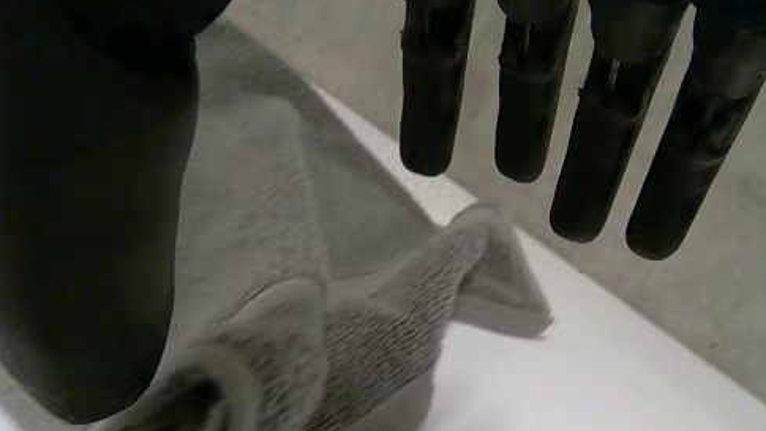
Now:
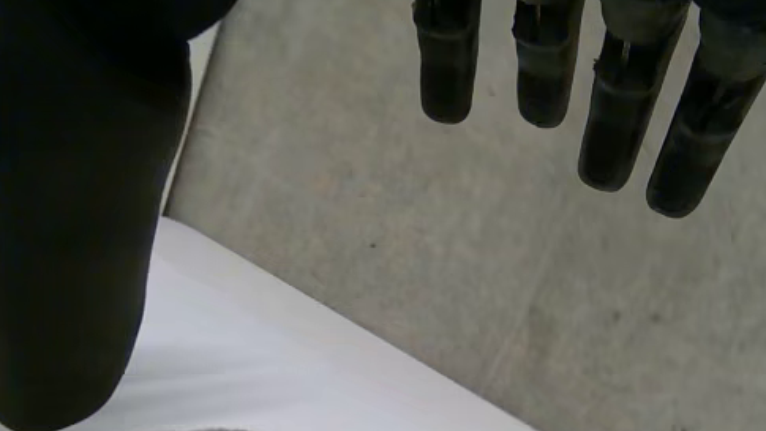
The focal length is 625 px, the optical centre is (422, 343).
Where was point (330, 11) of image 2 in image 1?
out of view
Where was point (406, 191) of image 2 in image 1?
out of view
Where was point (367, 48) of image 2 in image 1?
out of view
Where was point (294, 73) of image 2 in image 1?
out of view
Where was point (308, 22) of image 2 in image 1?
out of view
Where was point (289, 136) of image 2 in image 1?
out of view
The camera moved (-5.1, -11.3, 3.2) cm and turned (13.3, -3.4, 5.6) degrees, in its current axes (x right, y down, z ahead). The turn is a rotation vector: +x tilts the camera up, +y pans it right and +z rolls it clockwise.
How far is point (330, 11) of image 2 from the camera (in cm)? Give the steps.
Same point in image 1: out of view, so can't triangulate
Depth: about 79.0 cm
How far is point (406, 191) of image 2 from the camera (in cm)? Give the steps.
Same point in image 1: out of view, so can't triangulate
Depth: about 75.5 cm
